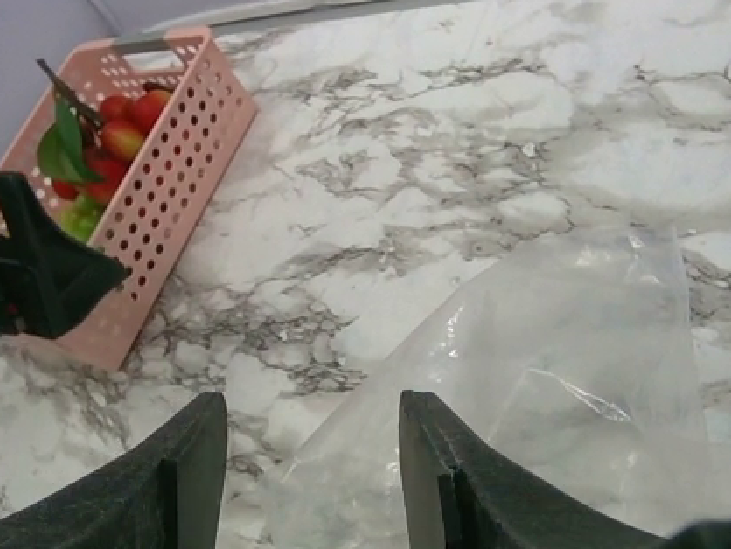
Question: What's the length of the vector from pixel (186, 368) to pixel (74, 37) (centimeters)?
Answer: 53.8 centimetres

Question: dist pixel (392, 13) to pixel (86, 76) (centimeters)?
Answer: 30.5 centimetres

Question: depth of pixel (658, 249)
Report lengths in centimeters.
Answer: 37.9 centimetres

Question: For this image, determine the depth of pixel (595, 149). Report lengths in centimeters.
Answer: 43.3 centimetres

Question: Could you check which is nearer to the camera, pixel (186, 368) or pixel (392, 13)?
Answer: pixel (186, 368)

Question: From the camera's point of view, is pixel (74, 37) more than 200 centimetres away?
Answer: no

